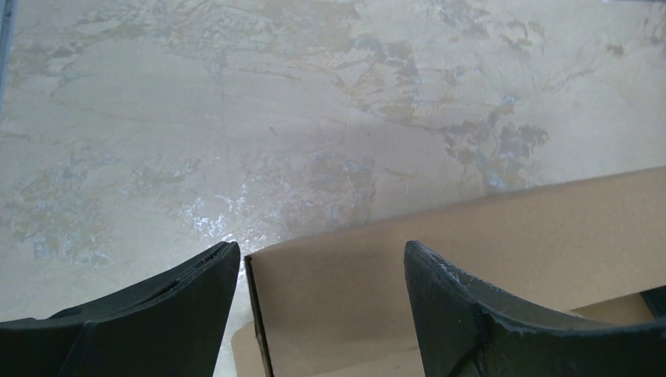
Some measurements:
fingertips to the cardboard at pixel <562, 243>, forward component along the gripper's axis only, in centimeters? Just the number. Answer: 1.5
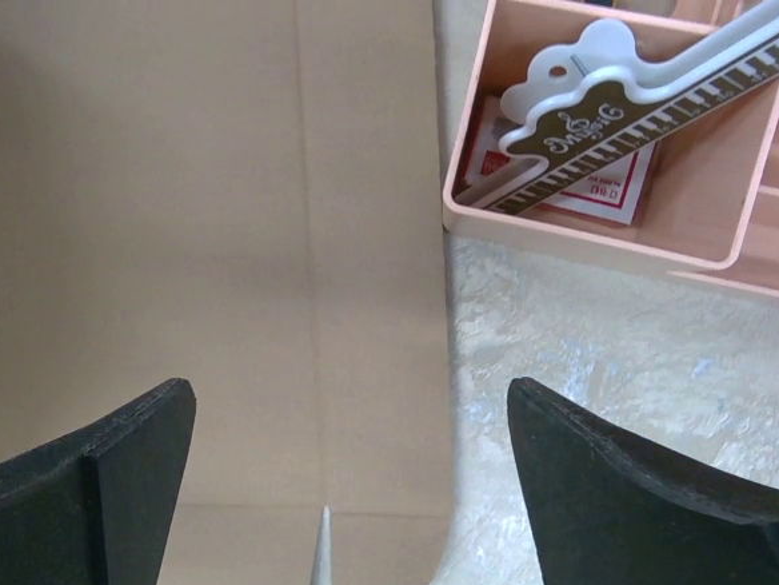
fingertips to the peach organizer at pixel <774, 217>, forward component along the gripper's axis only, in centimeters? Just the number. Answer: 8.3
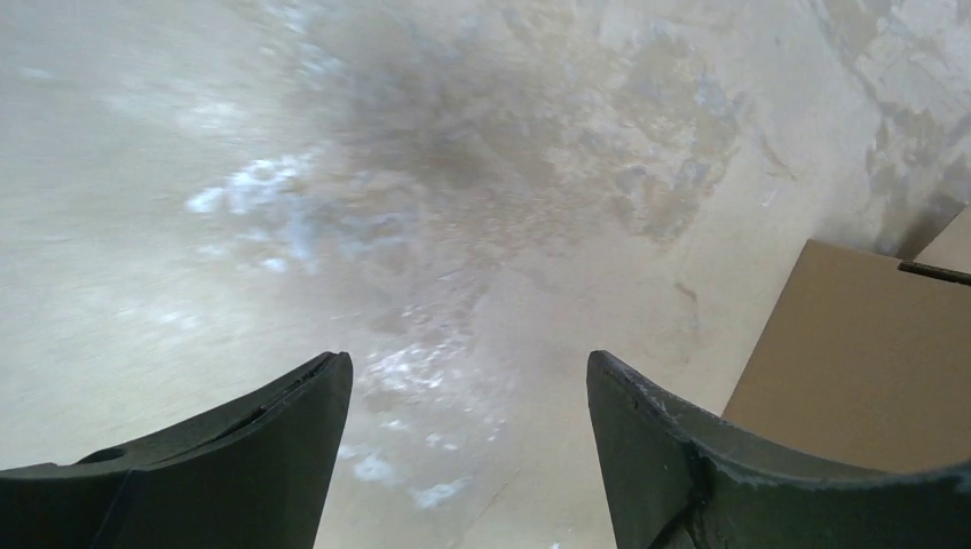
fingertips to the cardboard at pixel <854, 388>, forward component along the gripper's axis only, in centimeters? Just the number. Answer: 3.1
